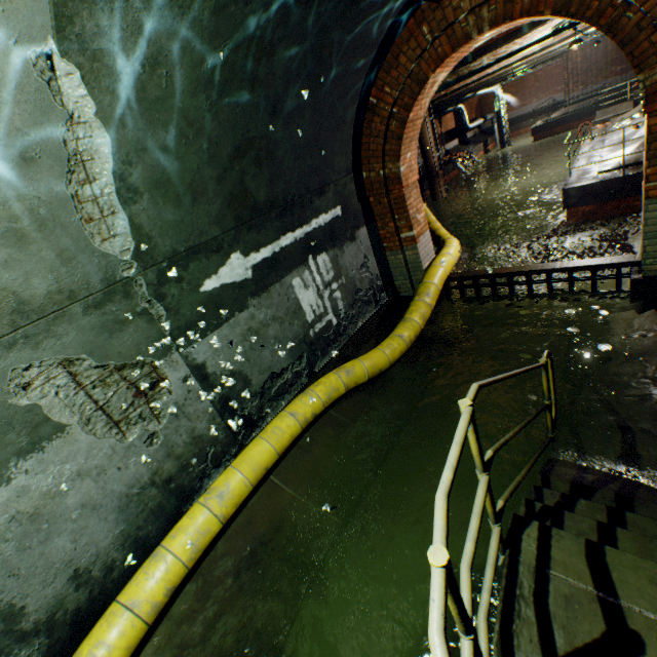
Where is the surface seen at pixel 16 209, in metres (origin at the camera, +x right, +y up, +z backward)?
(-2.22, 0.85, -2.35)

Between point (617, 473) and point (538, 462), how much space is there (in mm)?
673

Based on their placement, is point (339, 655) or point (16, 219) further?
point (339, 655)

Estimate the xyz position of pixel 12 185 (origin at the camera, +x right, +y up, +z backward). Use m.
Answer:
(-2.17, 0.98, -2.26)

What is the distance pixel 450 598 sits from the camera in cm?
115

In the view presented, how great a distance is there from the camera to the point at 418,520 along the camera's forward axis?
3443mm

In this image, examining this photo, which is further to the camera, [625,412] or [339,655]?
[625,412]

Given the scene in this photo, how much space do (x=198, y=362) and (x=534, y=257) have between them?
67.0 ft

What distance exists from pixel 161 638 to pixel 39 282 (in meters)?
3.32

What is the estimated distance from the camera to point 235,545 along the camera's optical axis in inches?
143

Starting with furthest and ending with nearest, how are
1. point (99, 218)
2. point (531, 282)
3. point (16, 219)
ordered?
1. point (531, 282)
2. point (99, 218)
3. point (16, 219)

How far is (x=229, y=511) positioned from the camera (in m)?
3.64

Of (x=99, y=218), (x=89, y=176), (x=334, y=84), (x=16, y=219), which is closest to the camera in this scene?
(x=16, y=219)

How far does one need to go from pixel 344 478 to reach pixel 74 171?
4048 mm

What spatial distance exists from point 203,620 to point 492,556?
2874 mm

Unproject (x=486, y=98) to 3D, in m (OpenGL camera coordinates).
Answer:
(19.17, 28.04, -39.97)

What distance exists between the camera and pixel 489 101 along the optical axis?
40.0 m

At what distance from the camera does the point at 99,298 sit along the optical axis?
3033 millimetres

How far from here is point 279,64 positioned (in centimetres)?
339

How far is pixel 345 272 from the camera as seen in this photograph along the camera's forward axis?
5887 millimetres

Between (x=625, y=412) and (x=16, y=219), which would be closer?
(x=16, y=219)

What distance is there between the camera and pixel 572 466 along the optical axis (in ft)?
10.2

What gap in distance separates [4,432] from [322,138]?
4913 millimetres
